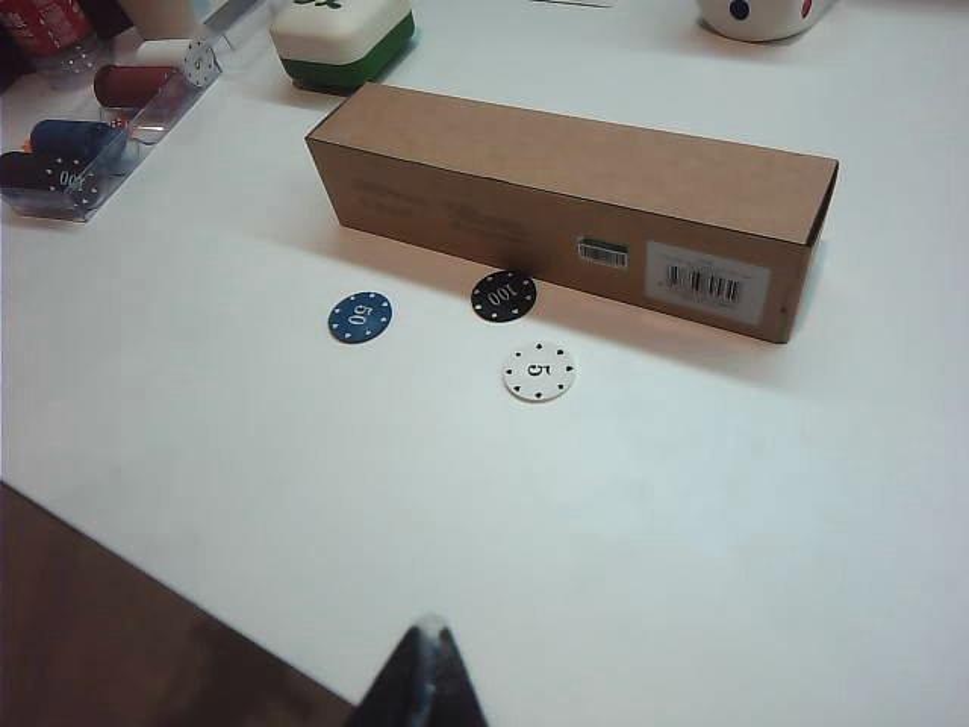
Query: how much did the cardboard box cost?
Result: i can't tell its price from the photo.
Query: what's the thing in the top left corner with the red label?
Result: it looks like a clear plastic bottle with a red label, only partly in view.
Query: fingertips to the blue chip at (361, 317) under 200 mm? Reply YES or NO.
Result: NO
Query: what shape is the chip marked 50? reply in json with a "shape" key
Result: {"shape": "round"}
